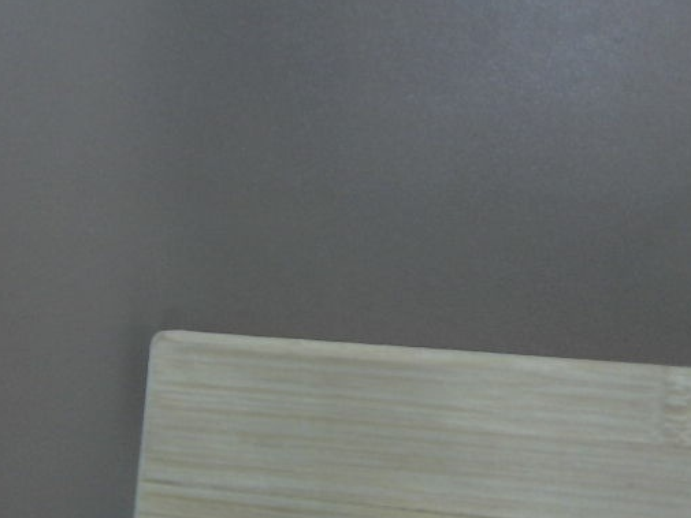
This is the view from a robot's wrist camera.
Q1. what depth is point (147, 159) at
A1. roughly 21 centimetres

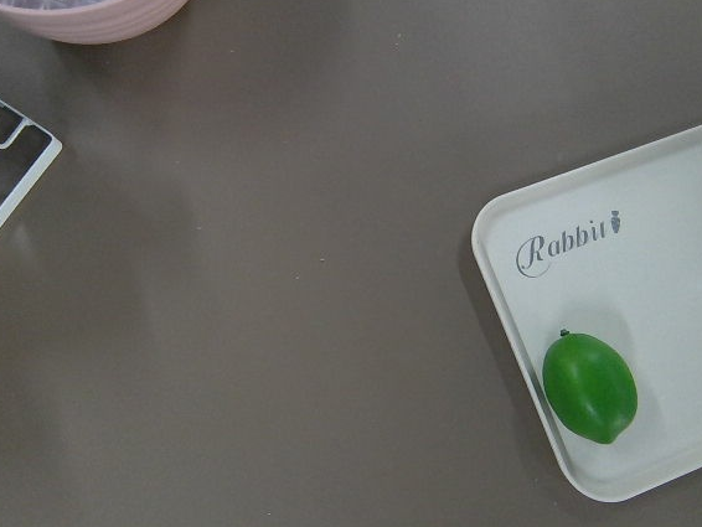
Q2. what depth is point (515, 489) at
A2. roughly 39 centimetres

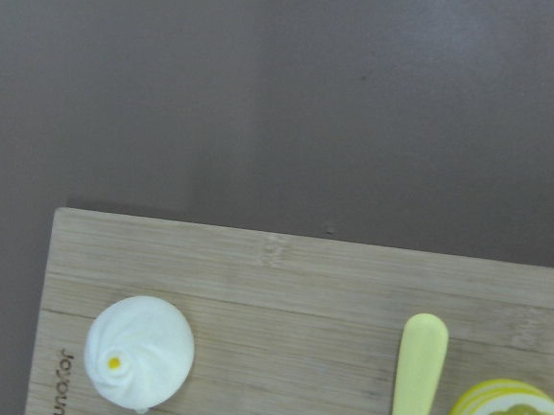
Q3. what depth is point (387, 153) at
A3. roughly 26 centimetres

